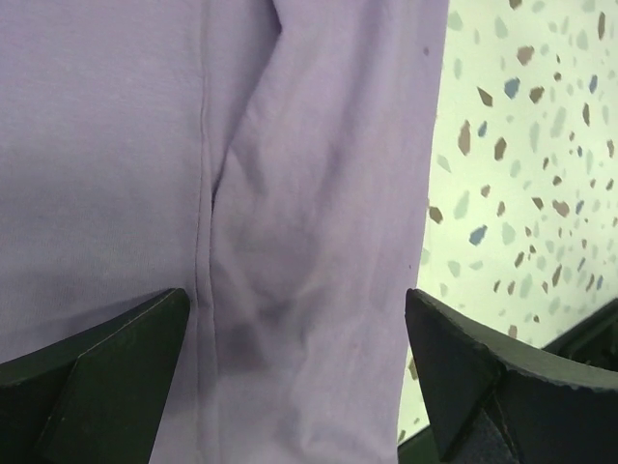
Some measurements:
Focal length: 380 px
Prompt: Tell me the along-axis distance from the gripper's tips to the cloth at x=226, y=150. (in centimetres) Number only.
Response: 5.0

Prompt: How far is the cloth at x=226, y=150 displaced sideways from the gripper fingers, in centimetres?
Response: left 2.8

